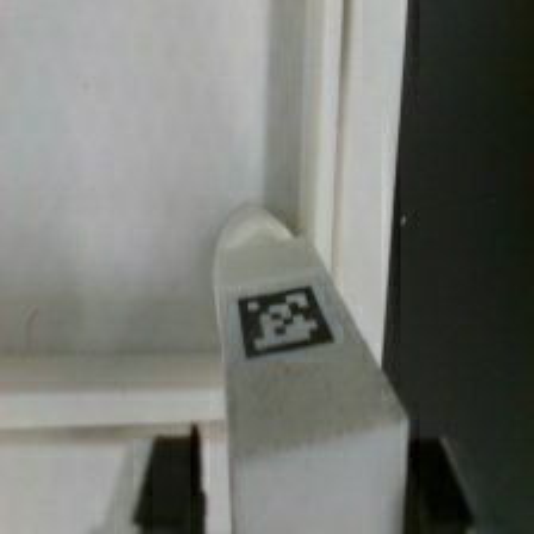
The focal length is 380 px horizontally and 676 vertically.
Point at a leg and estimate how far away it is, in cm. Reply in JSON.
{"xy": [299, 394], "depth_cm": 7.2}
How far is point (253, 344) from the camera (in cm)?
8.3
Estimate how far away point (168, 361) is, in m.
0.15
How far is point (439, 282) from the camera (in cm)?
17.9
